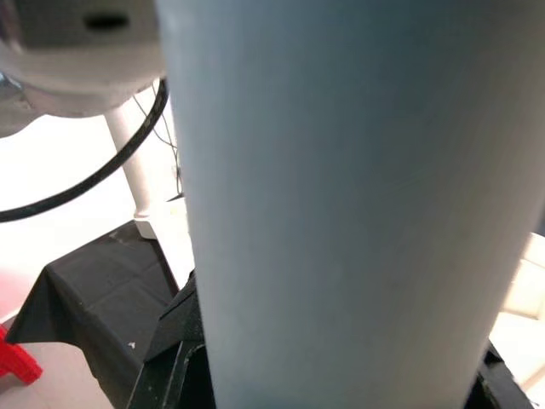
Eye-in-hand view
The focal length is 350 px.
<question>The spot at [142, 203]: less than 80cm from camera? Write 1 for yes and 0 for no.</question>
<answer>1</answer>
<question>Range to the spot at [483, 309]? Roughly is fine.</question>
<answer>Maybe 5cm.</answer>
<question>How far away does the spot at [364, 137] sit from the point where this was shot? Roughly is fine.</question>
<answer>About 4cm.</answer>
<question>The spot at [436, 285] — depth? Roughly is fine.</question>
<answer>The camera is 5cm from the spot at [436, 285].</answer>
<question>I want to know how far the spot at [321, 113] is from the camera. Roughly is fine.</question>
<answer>The camera is 4cm from the spot at [321, 113].</answer>
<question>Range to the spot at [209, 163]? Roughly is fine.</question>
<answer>Close to 5cm.</answer>
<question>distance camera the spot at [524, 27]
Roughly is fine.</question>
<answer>It's roughly 4cm from the lens.</answer>
